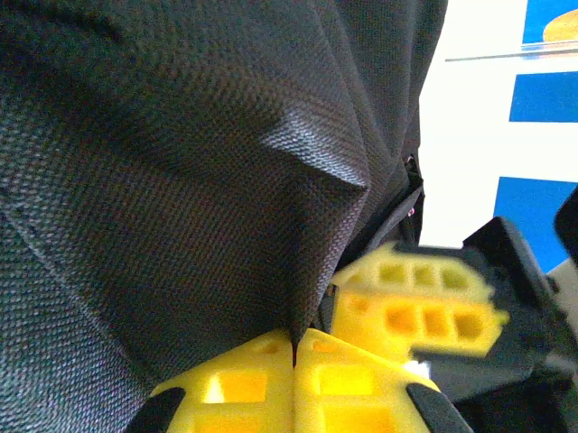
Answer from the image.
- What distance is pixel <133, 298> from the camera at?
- 8.0 cm.
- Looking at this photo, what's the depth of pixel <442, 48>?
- 72.0 cm.
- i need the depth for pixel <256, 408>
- 5.9 cm.
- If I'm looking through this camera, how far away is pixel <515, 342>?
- 11.3 cm.
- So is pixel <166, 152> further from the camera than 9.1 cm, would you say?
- No.
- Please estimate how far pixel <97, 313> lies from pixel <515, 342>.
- 12.1 cm.
